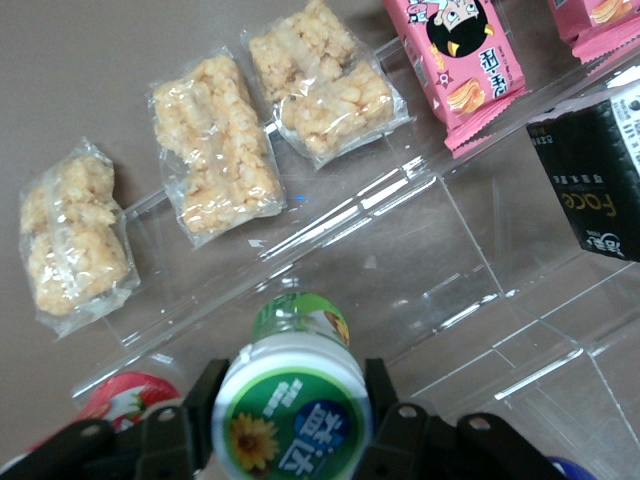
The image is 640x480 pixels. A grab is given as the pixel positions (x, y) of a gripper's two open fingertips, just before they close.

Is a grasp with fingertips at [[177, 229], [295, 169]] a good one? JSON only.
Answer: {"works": true}

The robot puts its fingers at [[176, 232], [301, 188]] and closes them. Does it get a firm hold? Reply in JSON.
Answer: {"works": true}

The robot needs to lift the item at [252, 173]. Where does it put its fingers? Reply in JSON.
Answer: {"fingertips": [[173, 219], [287, 153]]}

